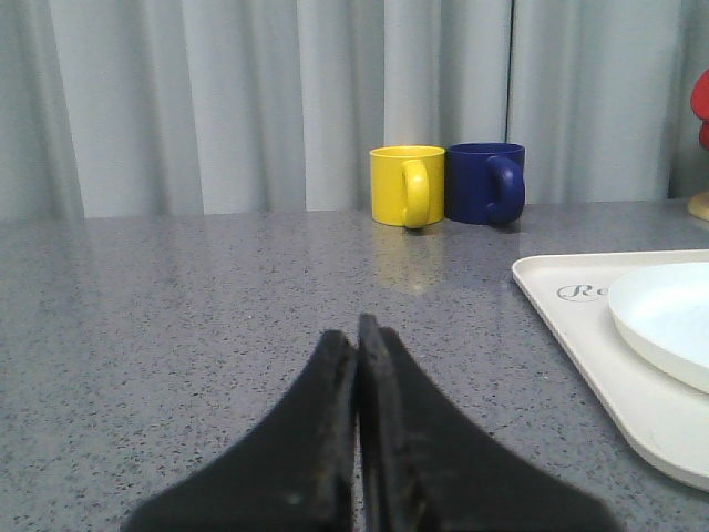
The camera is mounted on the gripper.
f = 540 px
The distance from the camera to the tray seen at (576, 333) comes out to 0.36 m.
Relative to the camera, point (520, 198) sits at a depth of 0.57 m.
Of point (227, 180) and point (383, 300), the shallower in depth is point (383, 300).
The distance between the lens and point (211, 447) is 0.27 m.
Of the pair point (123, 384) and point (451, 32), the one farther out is point (451, 32).
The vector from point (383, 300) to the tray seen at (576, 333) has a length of 0.14 m.
